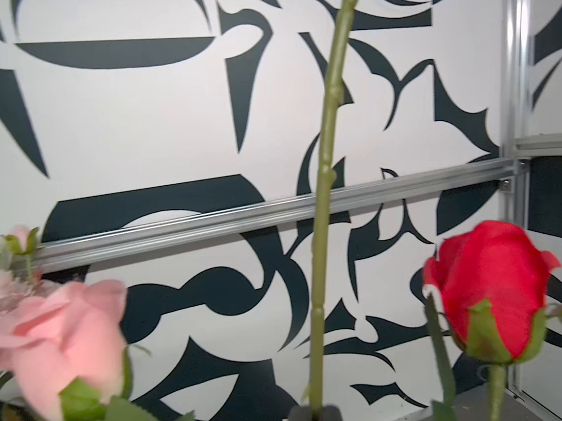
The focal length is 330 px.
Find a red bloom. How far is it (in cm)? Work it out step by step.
Location: (489, 265)
Opposite edges: (462, 342), (509, 223)
Size in the image = √((509 − 462)² + (342 − 223)²) = 128 px
Actual size ≈ 5.2 cm
Distance = focal length × actual size ÷ size in the image = 330 × 5.2 ÷ 128 = 13.4 cm
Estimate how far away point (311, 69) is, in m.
0.480
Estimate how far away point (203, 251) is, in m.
0.476
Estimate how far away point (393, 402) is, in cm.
65.5
